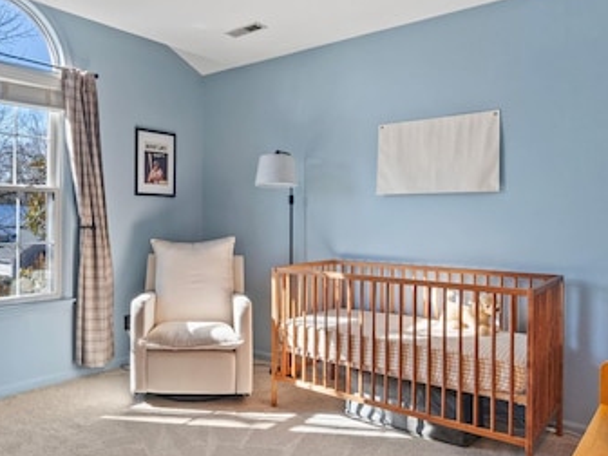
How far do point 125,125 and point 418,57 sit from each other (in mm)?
2083

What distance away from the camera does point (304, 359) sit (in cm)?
315

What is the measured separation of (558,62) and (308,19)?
1.42 metres

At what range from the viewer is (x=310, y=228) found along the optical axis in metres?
3.96

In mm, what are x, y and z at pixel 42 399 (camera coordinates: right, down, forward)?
(-1592, 1044, 2995)

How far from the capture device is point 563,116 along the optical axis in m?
3.07

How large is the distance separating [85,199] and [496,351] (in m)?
2.52

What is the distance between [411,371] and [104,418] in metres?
1.66

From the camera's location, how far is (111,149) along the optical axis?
141 inches

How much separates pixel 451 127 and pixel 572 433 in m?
1.76

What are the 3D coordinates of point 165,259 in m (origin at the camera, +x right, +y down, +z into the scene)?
(-0.98, 0.22, 3.54)

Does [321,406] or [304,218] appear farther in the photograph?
[304,218]

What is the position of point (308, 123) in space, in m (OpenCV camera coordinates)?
(0.01, -0.79, 3.94)

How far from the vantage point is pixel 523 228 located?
3.20m

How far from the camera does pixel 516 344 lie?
110 inches

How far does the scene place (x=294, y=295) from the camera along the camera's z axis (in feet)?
10.8

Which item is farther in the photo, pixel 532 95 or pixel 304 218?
pixel 304 218

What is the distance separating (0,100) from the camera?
113 inches

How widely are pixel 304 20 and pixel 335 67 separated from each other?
20.5 inches

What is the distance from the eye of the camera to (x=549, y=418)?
2866mm

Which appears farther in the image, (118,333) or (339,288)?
(118,333)
